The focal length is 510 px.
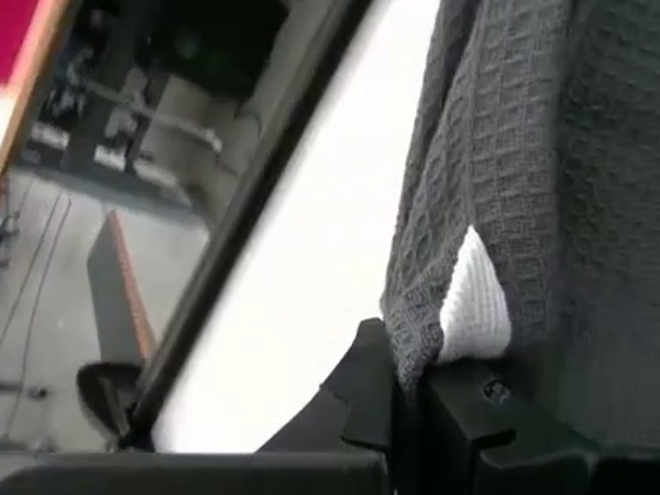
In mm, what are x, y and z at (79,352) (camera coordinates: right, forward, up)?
(-1549, 3157, -653)

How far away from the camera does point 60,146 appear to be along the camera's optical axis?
91.82 inches

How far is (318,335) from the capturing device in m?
0.28

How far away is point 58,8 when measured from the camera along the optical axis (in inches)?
55.45

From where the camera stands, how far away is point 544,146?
98 mm

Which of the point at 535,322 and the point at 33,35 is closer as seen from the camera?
the point at 535,322

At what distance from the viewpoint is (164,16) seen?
6.773 feet

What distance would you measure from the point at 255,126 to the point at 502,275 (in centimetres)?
217.6

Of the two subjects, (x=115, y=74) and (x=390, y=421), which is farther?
(x=115, y=74)

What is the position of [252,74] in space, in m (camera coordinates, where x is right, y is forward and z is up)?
(-0.345, 2.300, 0.770)

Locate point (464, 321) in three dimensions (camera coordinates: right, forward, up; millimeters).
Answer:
(24, 88, -13)

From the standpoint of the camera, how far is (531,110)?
9.9 centimetres

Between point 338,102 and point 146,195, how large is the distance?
6.956 ft

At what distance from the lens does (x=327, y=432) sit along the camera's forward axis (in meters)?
0.06

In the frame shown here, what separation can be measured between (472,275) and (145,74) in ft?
8.13

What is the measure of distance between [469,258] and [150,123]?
2.66 meters

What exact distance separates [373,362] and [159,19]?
229.7 centimetres

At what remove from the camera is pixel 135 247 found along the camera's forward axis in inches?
113.83

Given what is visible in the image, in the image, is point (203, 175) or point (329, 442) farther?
point (203, 175)

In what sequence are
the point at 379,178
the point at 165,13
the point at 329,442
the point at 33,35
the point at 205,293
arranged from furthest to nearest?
the point at 165,13 → the point at 33,35 → the point at 205,293 → the point at 379,178 → the point at 329,442

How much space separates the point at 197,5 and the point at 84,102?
0.65 m

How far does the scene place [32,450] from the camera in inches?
123.09

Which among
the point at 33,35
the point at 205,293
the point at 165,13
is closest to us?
the point at 205,293
